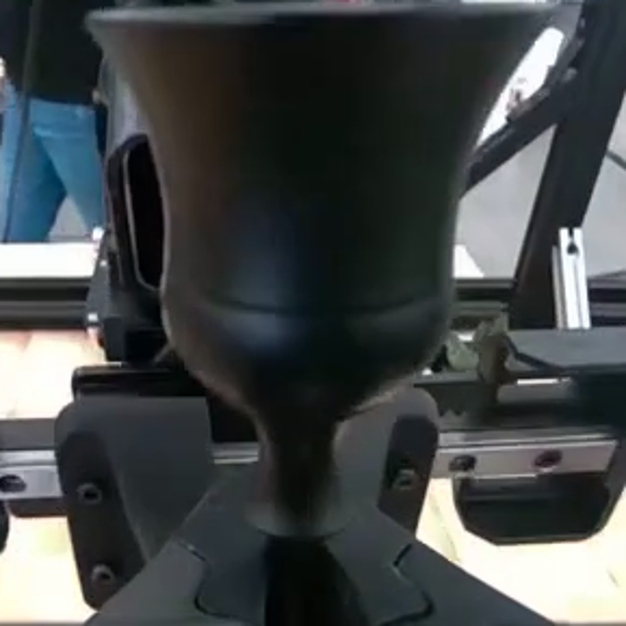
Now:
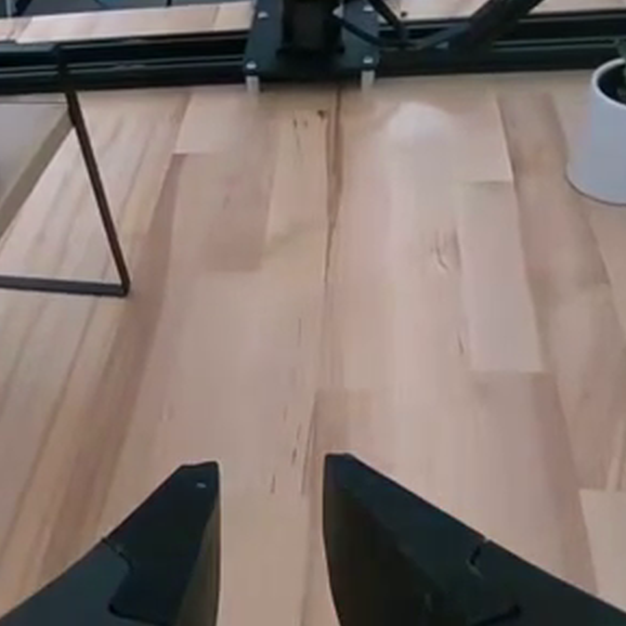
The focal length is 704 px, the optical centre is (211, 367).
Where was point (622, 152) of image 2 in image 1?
hidden
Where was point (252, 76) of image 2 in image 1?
[94, 328]
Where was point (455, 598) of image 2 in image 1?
on the gripper
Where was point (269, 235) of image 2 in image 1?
hidden
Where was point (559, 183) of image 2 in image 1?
hidden
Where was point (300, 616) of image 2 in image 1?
out of view
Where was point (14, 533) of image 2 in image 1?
out of view
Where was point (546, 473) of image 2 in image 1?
out of view
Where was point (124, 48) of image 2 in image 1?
out of view
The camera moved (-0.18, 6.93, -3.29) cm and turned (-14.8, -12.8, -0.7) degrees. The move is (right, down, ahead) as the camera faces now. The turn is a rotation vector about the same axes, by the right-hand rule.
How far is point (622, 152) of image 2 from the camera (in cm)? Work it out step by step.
Match in image 1: hidden, so can't triangulate
Estimated depth ≈ 47.9 cm
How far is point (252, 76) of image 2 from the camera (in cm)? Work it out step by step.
Match in image 1: (94, 328)
Lens distortion: small
Without the rotation = (94, 328) rotated by (14.8, 12.8, 0.7) degrees = (253, 139)
Parallax in y = 139 − 76 = 63 px
Pixels from centre = 139 − 367 = -228 px
Depth = (focal length × move down − pixels from centre × move ahead) ÷ parallax = (704 × 6.93 − (-228) × (-3.29)) ÷ 63 = (4878.72 − 750.12) ÷ 63 = 4128.6 ÷ 63 = 65.5 cm
